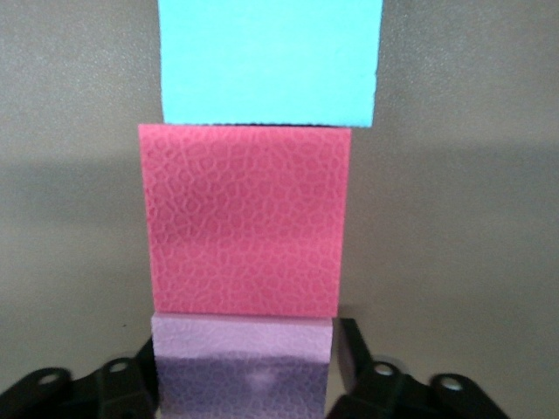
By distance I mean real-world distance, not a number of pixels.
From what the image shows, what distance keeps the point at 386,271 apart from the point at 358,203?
3.7 centimetres

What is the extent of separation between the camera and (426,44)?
0.14m

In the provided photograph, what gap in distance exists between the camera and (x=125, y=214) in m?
0.16

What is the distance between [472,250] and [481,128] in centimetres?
5.7

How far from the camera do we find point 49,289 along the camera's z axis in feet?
0.57

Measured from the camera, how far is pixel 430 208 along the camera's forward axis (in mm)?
156

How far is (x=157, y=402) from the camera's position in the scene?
0.09m

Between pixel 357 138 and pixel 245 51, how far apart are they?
2.84 inches

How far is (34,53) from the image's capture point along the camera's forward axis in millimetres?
142

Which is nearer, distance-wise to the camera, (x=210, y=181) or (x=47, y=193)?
(x=210, y=181)

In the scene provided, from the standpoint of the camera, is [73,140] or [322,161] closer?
[322,161]

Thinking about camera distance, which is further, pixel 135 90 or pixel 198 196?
pixel 135 90

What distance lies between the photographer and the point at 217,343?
0.11 meters

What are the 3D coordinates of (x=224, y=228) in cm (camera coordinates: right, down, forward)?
(-1.7, 0.4, 9.9)

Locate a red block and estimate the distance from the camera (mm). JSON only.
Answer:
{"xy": [244, 218], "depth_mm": 98}

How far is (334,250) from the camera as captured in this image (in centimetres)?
10.1

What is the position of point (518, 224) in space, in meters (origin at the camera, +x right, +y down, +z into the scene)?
(0.111, 0.005, 0.157)

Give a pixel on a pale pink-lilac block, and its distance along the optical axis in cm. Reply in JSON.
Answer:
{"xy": [243, 360], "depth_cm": 10.9}

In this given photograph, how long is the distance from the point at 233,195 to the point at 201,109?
1.01 inches
